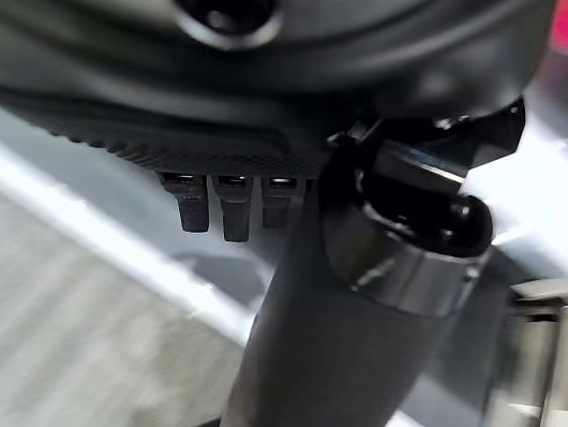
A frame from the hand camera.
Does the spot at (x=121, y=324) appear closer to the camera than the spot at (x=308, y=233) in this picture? No
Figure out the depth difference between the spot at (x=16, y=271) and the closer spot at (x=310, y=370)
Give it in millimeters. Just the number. 446
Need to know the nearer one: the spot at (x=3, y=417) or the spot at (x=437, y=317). spot at (x=437, y=317)
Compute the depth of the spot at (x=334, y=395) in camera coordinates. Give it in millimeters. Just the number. 72
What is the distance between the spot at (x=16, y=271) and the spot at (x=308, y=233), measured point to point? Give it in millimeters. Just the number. 638
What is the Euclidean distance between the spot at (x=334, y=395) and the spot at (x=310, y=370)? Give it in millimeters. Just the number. 8
